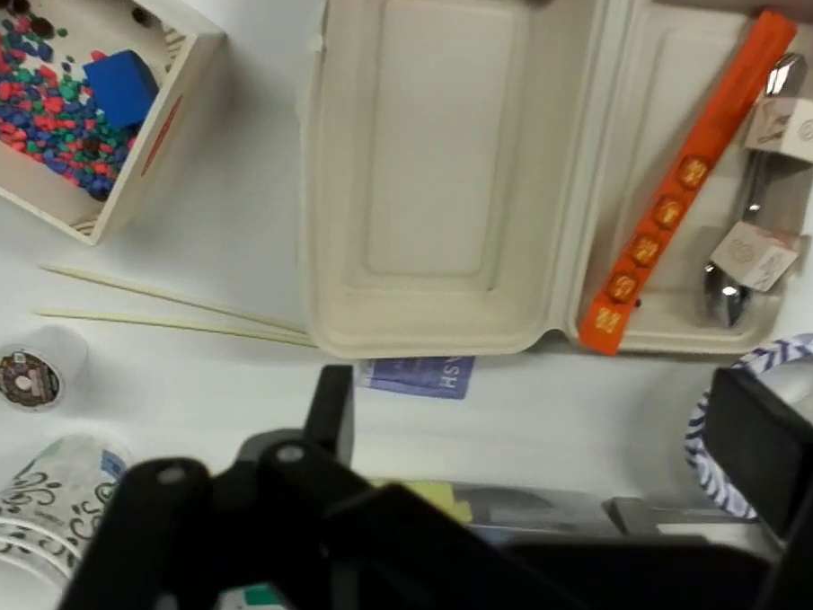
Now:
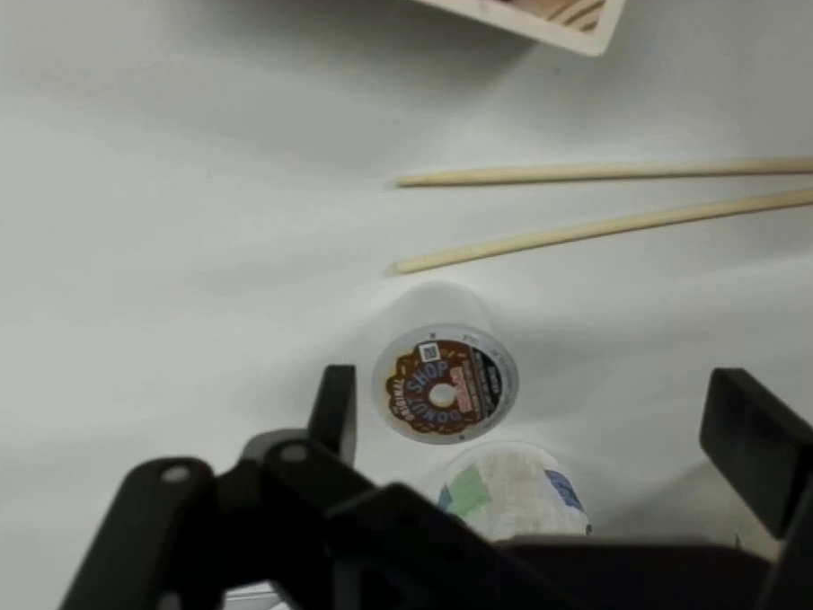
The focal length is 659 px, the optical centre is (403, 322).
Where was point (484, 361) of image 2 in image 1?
[48, 370]
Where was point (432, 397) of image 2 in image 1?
[17, 382]
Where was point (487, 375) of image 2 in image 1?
[50, 379]
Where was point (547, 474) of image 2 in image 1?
[103, 452]
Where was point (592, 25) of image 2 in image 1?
[89, 234]
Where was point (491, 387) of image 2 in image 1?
[52, 386]
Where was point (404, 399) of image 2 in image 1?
[3, 380]
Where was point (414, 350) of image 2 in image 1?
[11, 355]
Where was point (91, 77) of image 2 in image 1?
out of view
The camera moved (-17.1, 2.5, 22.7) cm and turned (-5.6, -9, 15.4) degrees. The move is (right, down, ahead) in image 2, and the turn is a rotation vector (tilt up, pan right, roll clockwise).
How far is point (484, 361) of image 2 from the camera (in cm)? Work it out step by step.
In image 1: (48, 370)
Lens distortion: small
Corrected for the turn = (48, 370) rotated by (5.6, 9, -15.4) degrees = (188, 378)
Parallax in x = 188 - 484 = -296 px
Pixels from centre = 188 - 403 = -215 px
Depth = (focal length × move right - pixels from centre × move ahead) / parallax = (659 × (-17.1) - (-215) × 22.7) / (-296) = (-11268.9 - (-4880.5)) / (-296) = -6388.4 / (-296) = 21.6 cm
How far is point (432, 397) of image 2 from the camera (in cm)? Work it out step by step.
In image 1: (17, 382)
Lens distortion: small
Corrected for the turn = (17, 382) rotated by (5.6, 9, -15.4) degrees = (166, 395)
Parallax in x = 166 - 432 = -266 px
Pixels from centre = 166 - 403 = -237 px
Depth = (focal length × move right - pixels from centre × move ahead) / parallax = (659 × (-17.1) - (-237) × 22.7) / (-266) = (-11268.9 - (-5379.9)) / (-266) = -5889 / (-266) = 22.1 cm
